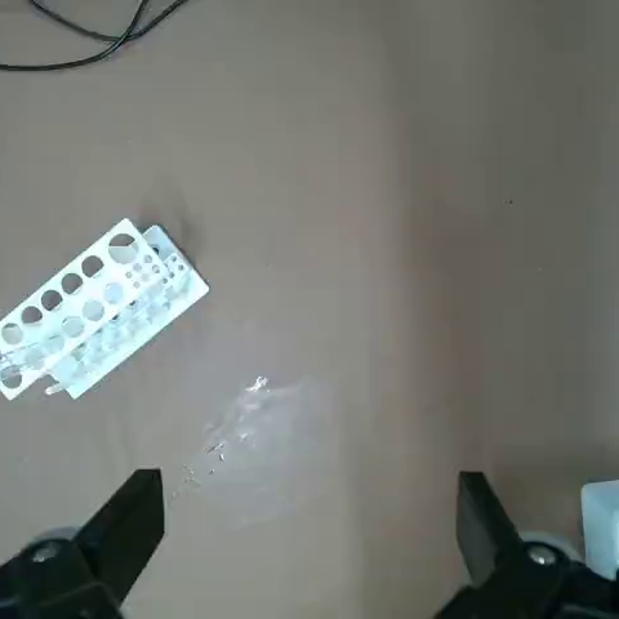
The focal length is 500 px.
Centering the tool tip on the white test tube rack at pixel (x=83, y=314) calls for a sideways translation of 0.259 m to the left.
Only counting the approach direction, the white test tube rack at pixel (x=83, y=314) is forward of the fingertip plane by 0.350 m.
